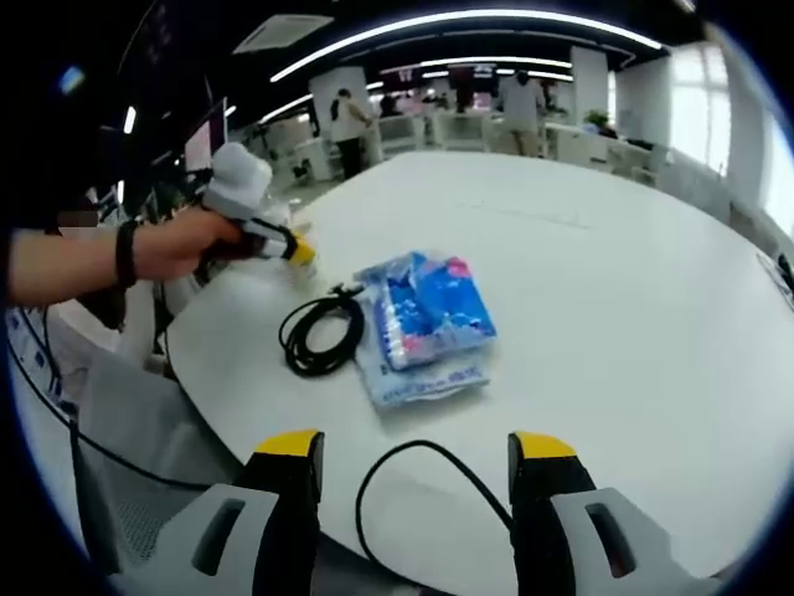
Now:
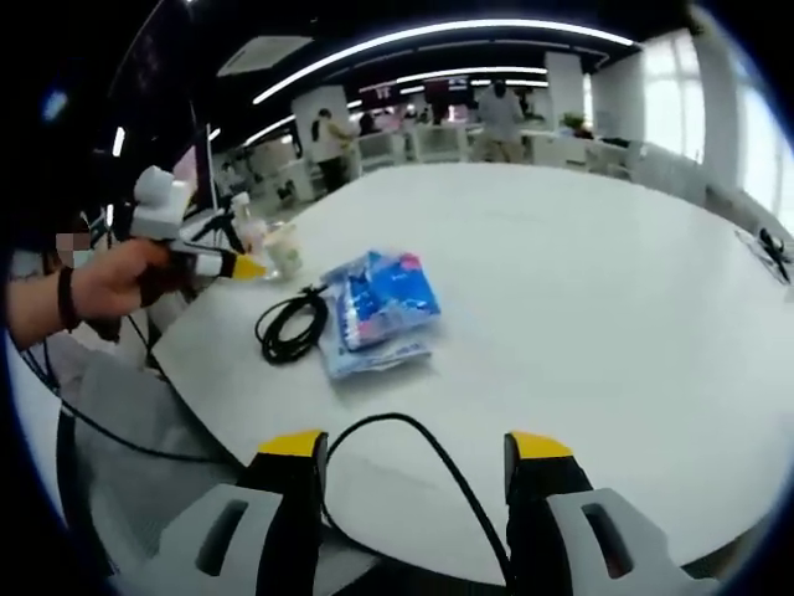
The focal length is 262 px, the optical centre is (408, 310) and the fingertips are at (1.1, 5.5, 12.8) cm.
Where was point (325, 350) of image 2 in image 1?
[364, 366]
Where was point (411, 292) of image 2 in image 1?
[461, 304]
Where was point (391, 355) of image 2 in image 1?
[444, 381]
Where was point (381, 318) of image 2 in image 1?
[435, 339]
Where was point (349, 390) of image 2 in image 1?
[394, 417]
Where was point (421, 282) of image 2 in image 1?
[471, 293]
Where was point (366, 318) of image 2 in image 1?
[413, 332]
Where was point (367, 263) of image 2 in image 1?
[411, 266]
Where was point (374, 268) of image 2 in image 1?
[418, 273]
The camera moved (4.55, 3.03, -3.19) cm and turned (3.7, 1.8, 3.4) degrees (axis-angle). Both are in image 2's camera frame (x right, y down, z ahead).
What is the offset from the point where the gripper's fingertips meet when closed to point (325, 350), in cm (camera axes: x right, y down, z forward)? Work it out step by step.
Same point in image 1: (364, 366)
Lens distortion: small
Without the rotation = (364, 366) rotated by (-3.7, -1.8, -3.4) degrees = (359, 387)
Shift in y = 387 − 350 = 37 px
Pixels from centre = 387 − 310 = 77 px
Depth = (focal length × move down − pixels from centre × move ahead) ÷ shift = (262 × 3.03 − 77 × (-3.19)) ÷ 37 = (793.86 − (-245.63)) ÷ 37 = 1039.49 ÷ 37 = 28.1 cm
Right of the camera ≈ -9.3 cm
Down from the camera ≈ 4.6 cm
From the fingertips = (right, down, depth) − fingertips = (-9.3, 4.6, 28.1) − (1.1, 5.5, 12.8) = (-10.4, -0.9, 15.3) cm
Between the fingers? no
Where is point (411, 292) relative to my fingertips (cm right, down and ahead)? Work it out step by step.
Same point in image 1: (461, 304)
Lens distortion: small
Without the rotation = (461, 304) rotated by (-3.7, -1.8, -3.4) degrees = (453, 318)
Shift in x = 453 − 411 = 42 px
Pixels from centre = 453 − 408 = 45 px
Depth = (focal length × move right − pixels from centre × move ahead) ÷ shift = (262 × 4.55 − 45 × (-3.19)) ÷ 42 = (1192.1 − (-143.55)) ÷ 42 = 1335.65 ÷ 42 = 31.8 cm
Right of the camera = (x − centre x) × depth ÷ focal length = (411 − 408) × 31.8 ÷ 262 = 0.4 cm
Down from the camera = (y − centre y) × depth ÷ focal length = (292 − 310) × 31.8 ÷ 262 = -2.2 cm
From the fingertips = (right, down, depth) − fingertips = (0.4, -2.2, 31.8) − (1.1, 5.5, 12.8) = (-0.7, -7.7, 19.0) cm
Between the fingers? no
